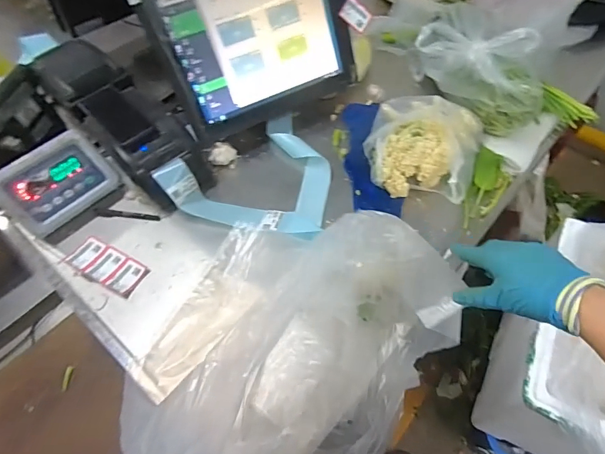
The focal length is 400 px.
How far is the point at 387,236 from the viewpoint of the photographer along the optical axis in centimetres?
59.7

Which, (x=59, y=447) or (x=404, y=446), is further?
(x=404, y=446)

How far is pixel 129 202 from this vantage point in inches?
36.76

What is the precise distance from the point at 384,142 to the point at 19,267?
1049mm

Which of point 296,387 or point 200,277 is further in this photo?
point 200,277

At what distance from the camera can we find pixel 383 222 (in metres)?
0.598

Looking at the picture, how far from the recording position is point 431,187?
0.861 metres

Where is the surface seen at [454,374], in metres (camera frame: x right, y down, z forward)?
(0.547, 0.529, 1.384)

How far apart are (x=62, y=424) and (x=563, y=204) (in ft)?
6.361

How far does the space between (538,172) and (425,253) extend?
0.795 m

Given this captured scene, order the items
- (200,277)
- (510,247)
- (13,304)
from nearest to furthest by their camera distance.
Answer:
(510,247)
(200,277)
(13,304)

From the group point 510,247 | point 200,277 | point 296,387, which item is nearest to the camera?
point 510,247

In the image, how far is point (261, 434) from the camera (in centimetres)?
64.5

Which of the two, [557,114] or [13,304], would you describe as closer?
[557,114]

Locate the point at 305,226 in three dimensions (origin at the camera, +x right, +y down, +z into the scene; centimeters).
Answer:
(1.0, 0.0, 84.9)

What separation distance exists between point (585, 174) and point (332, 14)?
1.677 m

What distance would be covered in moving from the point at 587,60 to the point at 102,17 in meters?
1.462

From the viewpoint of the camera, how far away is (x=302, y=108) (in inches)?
41.87

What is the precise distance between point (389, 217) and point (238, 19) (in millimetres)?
531

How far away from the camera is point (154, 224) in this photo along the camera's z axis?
891mm

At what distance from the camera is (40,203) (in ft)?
2.831

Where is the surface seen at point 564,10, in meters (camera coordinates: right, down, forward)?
(0.649, -0.537, 0.924)

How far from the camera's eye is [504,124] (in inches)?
32.91
